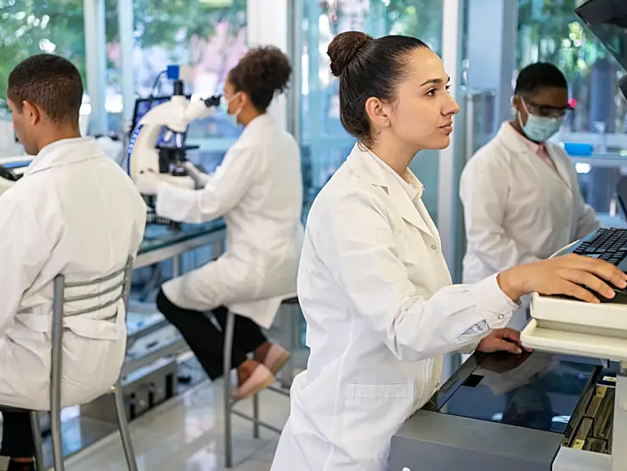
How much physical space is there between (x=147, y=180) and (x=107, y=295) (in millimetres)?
1017

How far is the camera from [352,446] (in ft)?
4.71

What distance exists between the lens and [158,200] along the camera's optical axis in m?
3.14

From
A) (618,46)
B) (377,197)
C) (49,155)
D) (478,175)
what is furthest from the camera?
(478,175)

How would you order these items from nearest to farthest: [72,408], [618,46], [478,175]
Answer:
[618,46] → [478,175] → [72,408]

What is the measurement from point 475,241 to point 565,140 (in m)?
1.03

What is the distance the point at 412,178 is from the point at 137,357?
2083mm

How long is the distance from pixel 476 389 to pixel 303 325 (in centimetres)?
242

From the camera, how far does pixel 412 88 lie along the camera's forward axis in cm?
147

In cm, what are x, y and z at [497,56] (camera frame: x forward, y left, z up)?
(374, -77, 75)

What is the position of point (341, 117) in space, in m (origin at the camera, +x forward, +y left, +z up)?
(1.57, -0.05, 0.21)

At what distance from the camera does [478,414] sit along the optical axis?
1470mm

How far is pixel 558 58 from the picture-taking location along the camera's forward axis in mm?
3707

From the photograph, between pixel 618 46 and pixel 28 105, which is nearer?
pixel 618 46

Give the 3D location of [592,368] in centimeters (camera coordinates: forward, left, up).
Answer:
(176, -54, -26)

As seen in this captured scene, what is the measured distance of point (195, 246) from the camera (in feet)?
10.7

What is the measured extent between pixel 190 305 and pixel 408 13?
1486mm

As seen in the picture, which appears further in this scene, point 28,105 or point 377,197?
point 28,105

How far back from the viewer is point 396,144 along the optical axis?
1.52 m

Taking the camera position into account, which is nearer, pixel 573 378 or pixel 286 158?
pixel 573 378

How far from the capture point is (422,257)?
1.49 metres

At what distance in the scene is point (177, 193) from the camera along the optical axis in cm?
308

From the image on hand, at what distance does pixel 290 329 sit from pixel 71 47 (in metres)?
1.90
